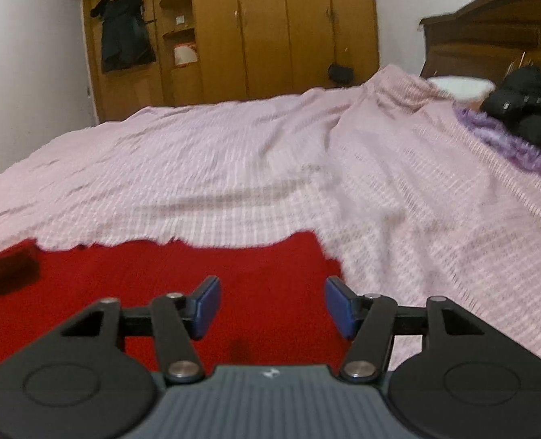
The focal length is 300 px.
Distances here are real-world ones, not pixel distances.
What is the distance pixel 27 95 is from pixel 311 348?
294.2 cm

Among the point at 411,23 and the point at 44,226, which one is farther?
the point at 411,23

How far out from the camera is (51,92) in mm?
2165

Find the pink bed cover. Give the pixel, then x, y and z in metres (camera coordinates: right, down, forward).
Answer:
(268, 163), at (-0.003, -0.095, 0.514)

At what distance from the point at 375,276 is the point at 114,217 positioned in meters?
0.337

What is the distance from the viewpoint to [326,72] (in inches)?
93.13

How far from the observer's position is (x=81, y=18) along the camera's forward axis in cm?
239.5

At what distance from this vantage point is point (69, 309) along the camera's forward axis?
23.9 centimetres

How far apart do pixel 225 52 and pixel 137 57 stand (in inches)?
41.82

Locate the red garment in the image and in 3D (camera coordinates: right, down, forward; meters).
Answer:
(171, 280), at (-0.096, 0.060, 0.280)

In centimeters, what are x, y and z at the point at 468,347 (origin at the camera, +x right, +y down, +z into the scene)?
(4.8, 3.1, 5.7)

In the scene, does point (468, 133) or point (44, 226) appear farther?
point (468, 133)

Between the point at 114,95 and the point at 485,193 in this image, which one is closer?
the point at 485,193

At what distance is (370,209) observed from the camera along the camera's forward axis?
35.6 cm

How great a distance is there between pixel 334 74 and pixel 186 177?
7.474ft

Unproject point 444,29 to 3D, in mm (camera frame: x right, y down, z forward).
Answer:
(973, -1054, 1236)

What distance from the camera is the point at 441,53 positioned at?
4.167ft

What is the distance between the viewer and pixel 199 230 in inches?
14.38

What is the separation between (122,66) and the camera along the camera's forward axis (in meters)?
2.652
